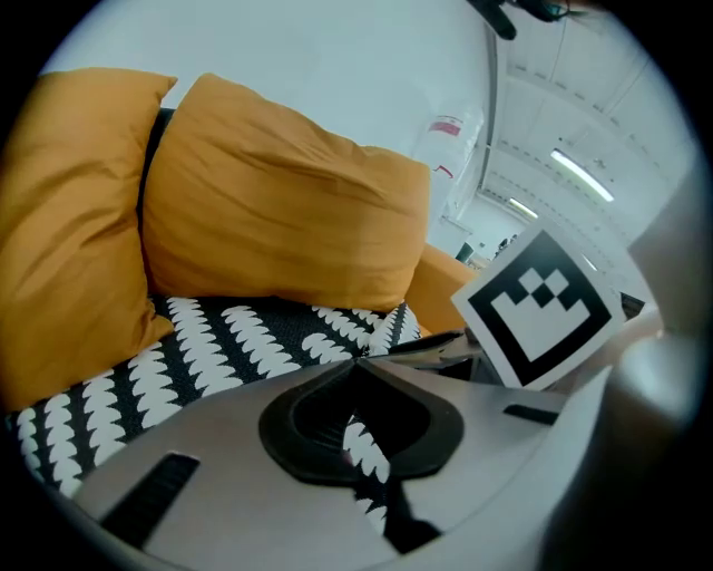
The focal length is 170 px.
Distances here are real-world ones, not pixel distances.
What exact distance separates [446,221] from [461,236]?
22.4 cm

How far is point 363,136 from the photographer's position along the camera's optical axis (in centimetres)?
50.9

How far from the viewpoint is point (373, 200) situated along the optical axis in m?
0.221

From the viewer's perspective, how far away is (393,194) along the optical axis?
0.770 feet

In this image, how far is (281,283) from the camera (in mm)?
225

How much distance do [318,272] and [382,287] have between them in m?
0.124

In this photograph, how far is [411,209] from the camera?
26.5 centimetres

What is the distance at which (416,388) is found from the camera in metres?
0.069

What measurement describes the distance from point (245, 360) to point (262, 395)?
0.406 feet

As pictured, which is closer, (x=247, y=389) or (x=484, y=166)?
(x=247, y=389)

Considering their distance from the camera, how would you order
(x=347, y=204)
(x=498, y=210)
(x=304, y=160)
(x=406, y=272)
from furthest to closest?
(x=498, y=210)
(x=406, y=272)
(x=347, y=204)
(x=304, y=160)

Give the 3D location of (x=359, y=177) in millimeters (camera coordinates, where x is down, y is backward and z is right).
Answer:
(-138, -201, 6)

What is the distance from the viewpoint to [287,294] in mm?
246

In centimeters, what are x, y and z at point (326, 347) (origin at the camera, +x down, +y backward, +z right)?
(8.7, -21.2, -3.7)

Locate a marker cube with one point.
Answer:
[545,317]

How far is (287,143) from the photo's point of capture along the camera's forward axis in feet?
0.497

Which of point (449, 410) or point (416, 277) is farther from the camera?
point (416, 277)

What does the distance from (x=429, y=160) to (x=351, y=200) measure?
2.608 ft
